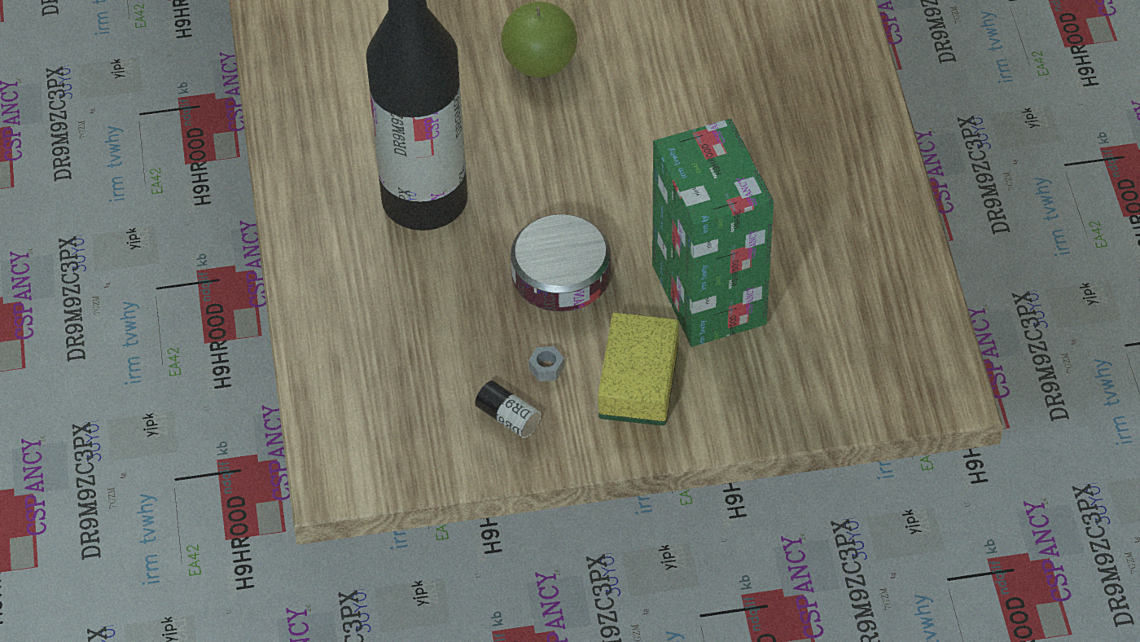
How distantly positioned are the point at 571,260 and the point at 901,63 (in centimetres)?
110.2

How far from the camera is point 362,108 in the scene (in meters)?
2.71

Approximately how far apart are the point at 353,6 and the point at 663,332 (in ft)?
1.61

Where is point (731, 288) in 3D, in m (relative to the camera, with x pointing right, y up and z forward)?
(0.134, 0.027, 2.495)

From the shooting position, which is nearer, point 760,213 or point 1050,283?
point 760,213

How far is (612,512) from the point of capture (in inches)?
125.32

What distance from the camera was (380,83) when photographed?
2482 millimetres

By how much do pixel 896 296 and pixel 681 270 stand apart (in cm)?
20.2

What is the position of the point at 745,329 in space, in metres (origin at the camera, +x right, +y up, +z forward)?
(0.148, -0.007, 2.548)

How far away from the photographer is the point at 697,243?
95.62 inches

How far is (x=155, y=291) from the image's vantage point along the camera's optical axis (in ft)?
11.06

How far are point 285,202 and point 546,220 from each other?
23.8cm

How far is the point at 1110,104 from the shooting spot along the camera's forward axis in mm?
3510

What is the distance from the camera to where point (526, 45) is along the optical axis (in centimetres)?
267.9

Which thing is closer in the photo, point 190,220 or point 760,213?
point 760,213

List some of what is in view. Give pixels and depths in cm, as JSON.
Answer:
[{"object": "sponge", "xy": [638, 369], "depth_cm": 248.5}, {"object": "can", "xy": [560, 262], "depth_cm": 255.3}]

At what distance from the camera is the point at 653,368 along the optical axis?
2485 mm

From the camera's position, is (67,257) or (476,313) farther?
(67,257)
